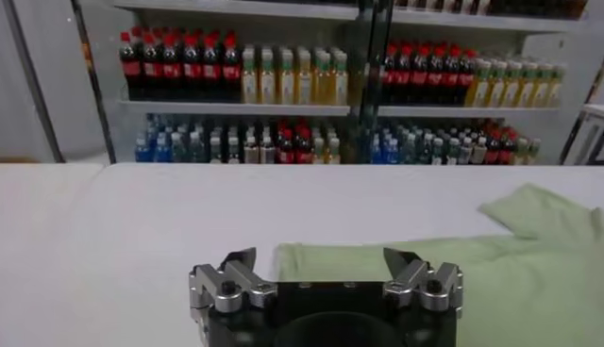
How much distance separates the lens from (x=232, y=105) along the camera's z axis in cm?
119.9

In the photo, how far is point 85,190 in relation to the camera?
47.1 cm

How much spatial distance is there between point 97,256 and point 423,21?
128.7 centimetres

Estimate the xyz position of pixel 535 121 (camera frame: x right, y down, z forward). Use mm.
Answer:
(1170, -287, 1546)

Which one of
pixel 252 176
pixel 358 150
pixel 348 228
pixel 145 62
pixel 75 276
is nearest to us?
pixel 75 276

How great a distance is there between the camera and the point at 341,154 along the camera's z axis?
1.417 m

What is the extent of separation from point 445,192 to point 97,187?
1.861 ft

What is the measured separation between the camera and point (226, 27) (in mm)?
1363

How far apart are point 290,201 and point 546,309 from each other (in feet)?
1.094

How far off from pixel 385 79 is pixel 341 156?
376 millimetres

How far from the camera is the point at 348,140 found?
1338 mm

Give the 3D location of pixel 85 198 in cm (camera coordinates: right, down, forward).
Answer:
(-31.9, 2.9, 45.4)

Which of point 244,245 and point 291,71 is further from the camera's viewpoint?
point 291,71

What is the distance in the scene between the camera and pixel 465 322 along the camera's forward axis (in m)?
0.304

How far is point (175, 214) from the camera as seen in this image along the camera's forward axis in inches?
17.05

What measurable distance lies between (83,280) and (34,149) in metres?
2.009

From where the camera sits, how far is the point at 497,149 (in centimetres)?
145.4

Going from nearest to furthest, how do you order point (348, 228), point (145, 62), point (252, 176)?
point (348, 228), point (252, 176), point (145, 62)

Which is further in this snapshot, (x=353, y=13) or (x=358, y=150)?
(x=358, y=150)

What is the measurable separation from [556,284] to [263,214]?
0.367m

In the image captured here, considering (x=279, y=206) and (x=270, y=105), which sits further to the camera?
(x=270, y=105)

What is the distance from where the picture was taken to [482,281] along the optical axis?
355mm

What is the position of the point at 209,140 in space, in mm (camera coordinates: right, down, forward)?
(-404, -167, 1349)
